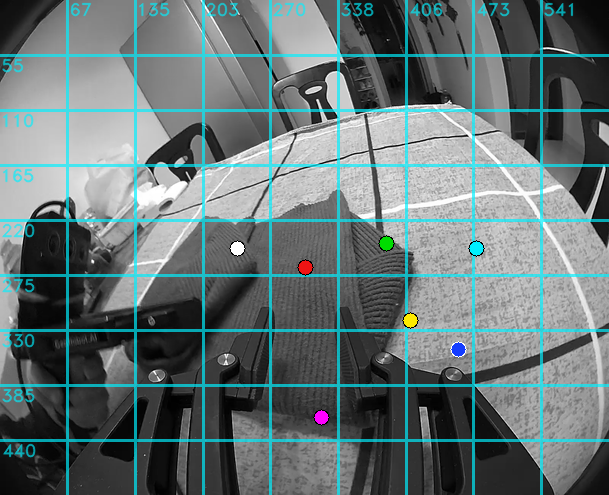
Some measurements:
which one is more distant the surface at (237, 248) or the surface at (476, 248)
the surface at (237, 248)
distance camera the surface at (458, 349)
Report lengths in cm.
10.4 cm
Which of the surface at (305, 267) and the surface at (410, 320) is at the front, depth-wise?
the surface at (410, 320)
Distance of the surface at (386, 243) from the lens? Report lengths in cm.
16.5 cm
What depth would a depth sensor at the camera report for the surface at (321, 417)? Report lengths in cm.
10.1 cm
